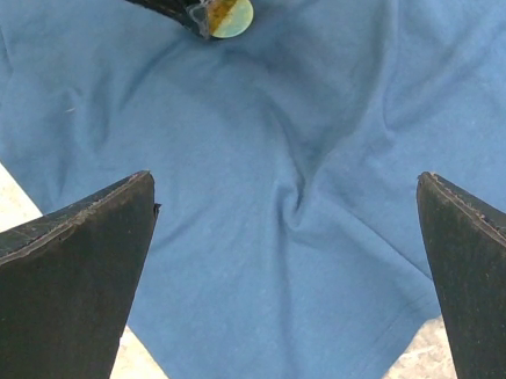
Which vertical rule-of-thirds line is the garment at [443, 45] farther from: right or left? left
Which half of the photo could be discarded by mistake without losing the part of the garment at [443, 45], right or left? left
